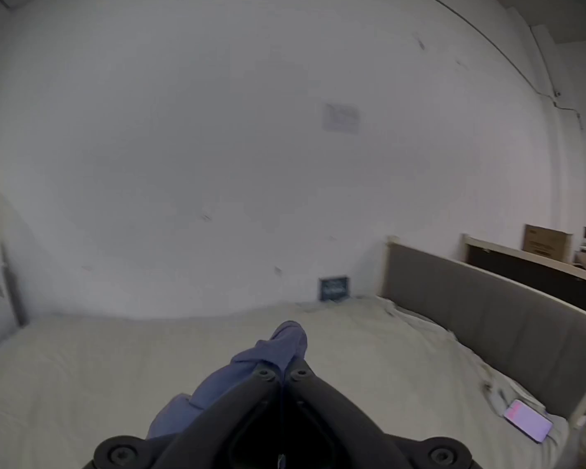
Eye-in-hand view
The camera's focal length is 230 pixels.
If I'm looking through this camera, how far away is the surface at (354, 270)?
I'd estimate 126.0 cm.
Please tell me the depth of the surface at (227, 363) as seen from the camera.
The depth is 67.1 cm.
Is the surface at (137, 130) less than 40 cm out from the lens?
no
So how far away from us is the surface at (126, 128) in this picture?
It's 84.2 cm away.
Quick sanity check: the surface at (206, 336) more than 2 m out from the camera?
no
